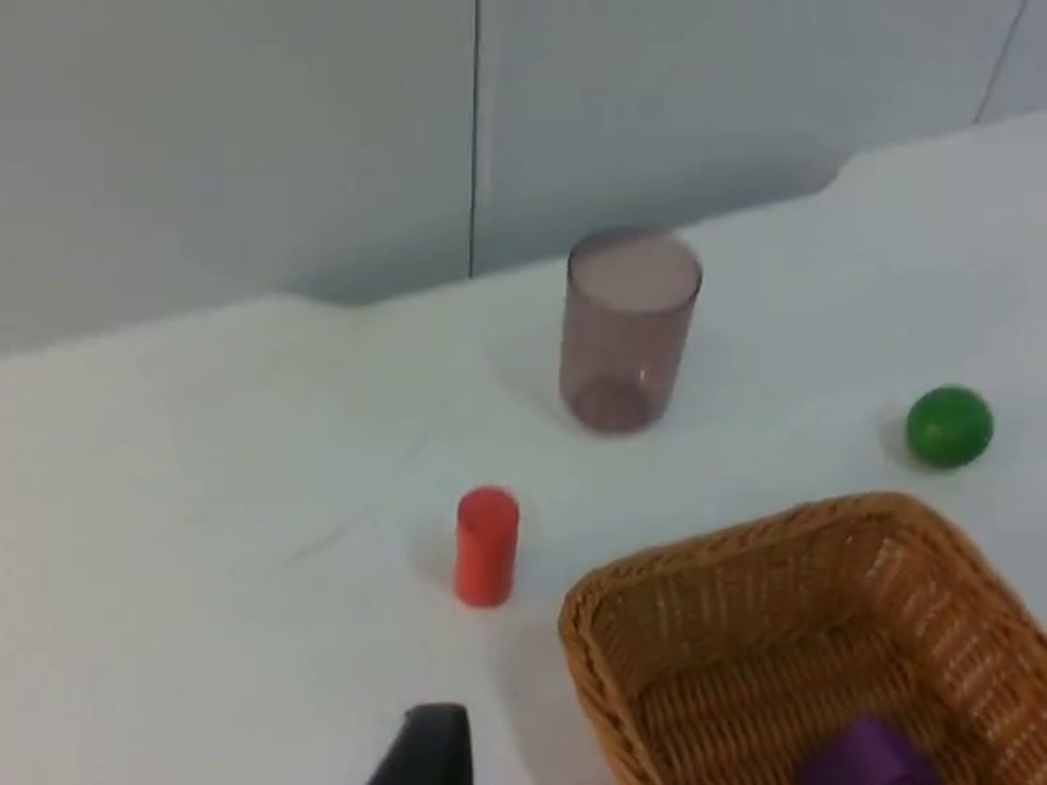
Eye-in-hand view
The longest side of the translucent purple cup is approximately 11.4 cm.
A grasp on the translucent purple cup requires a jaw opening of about 6.8 cm.
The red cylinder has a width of 2.7 cm.
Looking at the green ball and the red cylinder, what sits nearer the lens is the red cylinder.
